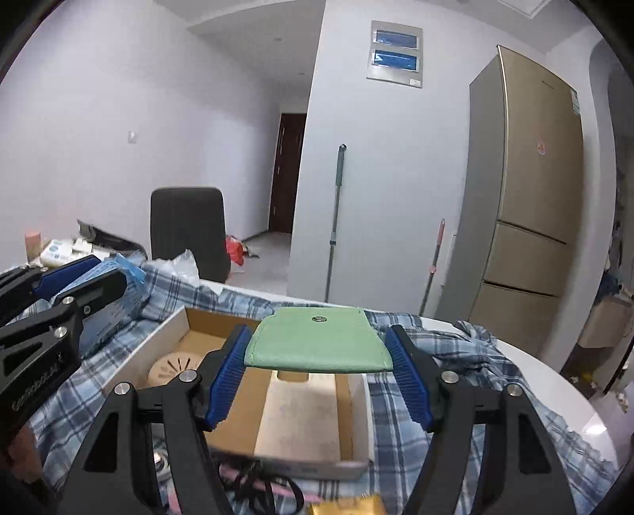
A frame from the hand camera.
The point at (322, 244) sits 141.5 centimetres from the camera.
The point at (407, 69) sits 100.5 centimetres from the camera.
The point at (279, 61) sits 212.9 centimetres from the camera.
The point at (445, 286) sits 129.0 centimetres from the camera.
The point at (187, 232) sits 96.7 centimetres from the camera.
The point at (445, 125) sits 106.5 centimetres from the camera.
